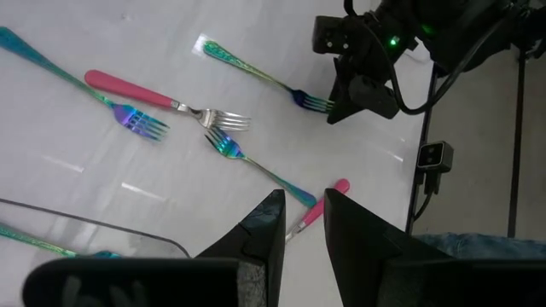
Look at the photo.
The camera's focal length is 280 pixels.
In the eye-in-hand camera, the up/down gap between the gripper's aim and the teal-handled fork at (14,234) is 10.4 cm down.
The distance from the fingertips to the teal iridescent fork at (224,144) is 25.4 cm.
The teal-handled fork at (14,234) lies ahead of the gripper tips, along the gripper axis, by 12.2 cm.
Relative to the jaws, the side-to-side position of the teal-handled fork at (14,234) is 25.9 cm left.
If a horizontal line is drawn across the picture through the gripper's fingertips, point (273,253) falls below it.
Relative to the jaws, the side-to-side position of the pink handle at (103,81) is 20.6 cm left.
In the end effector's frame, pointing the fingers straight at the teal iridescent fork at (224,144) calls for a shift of 7.5 cm left and 5.0 cm down.
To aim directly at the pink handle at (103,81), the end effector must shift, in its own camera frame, up.
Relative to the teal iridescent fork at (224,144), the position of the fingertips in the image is lower.
